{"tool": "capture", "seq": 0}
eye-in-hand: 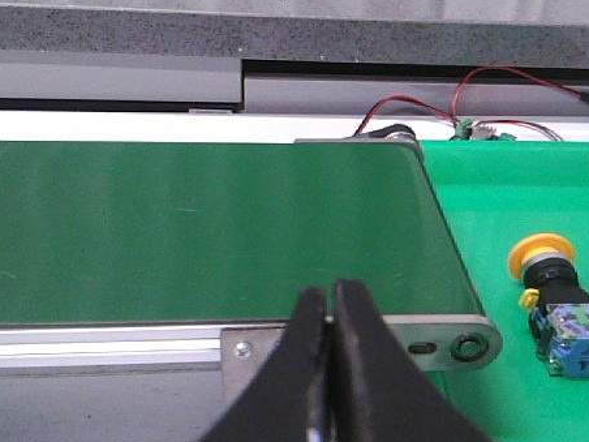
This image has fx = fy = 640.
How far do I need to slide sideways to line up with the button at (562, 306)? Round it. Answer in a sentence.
For the fingers to line up with the button at (562, 306), the hand should shift 0.12 m right.

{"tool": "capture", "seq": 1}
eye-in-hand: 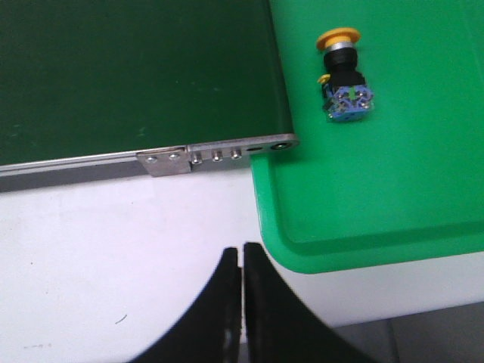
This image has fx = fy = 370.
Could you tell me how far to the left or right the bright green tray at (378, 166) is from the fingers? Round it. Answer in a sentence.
Relative to the jaws, the side-to-side position of the bright green tray at (378, 166) is 0.12 m right.

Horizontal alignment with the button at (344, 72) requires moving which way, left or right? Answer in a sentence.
With respect to the fingers, the button at (344, 72) is located on the right.

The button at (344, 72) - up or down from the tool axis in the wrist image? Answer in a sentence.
In the wrist camera image, pointing straight at the button at (344, 72) requires the gripper to move up.

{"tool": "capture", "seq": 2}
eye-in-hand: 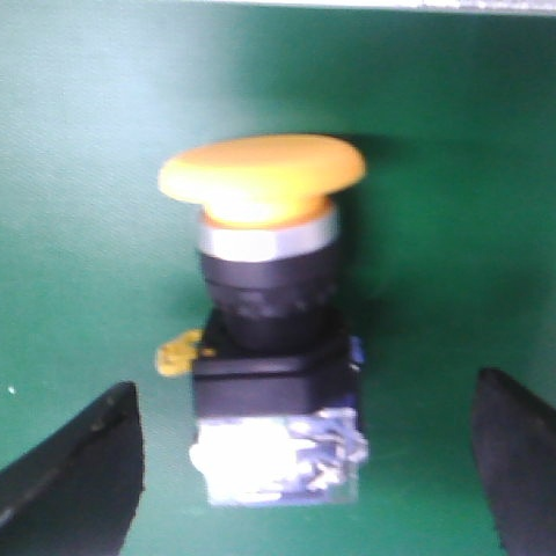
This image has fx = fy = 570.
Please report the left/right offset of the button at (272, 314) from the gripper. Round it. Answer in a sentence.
Measured sideways from the fingers, the position of the button at (272, 314) is 0.01 m left.

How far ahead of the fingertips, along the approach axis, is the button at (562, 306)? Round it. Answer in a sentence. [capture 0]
Ignoring sideways offset, the button at (562, 306) is ahead of the fingertips along the approach axis by 0.18 m.

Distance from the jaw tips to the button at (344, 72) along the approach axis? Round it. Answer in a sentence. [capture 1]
The axial distance from the jaws to the button at (344, 72) is 0.23 m.

